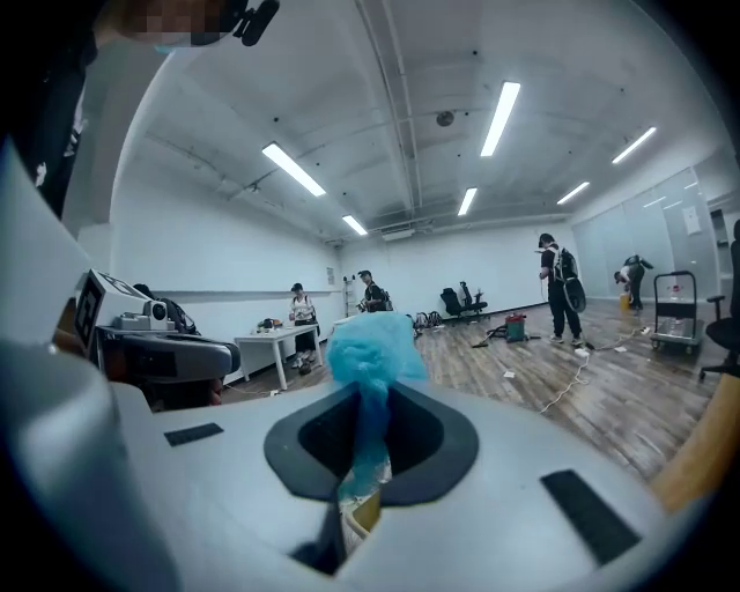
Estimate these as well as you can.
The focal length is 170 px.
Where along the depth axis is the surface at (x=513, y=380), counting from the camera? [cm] 143.9 centimetres.
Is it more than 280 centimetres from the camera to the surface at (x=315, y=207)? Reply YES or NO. YES.
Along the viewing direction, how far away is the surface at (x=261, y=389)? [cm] 207.0 centimetres.
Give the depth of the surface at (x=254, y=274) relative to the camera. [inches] 112.7 inches.
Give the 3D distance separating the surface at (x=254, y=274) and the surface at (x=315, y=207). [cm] 202.9 centimetres.
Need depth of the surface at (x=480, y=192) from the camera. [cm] 419.9 centimetres.
